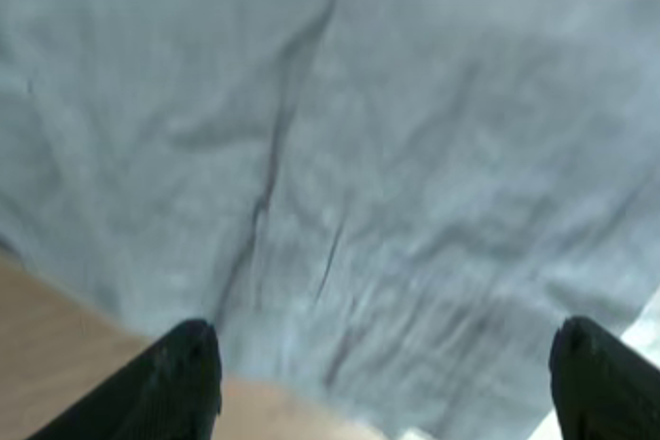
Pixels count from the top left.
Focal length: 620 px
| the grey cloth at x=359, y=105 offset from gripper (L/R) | left: 0.9 centimetres |
